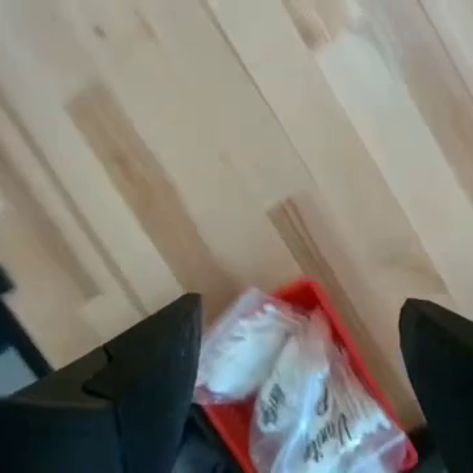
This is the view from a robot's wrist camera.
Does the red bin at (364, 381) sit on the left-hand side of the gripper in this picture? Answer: no
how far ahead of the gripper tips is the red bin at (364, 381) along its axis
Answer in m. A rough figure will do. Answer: 0.14
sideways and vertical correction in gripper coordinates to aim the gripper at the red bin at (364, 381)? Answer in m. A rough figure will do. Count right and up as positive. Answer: 0.06, -0.14
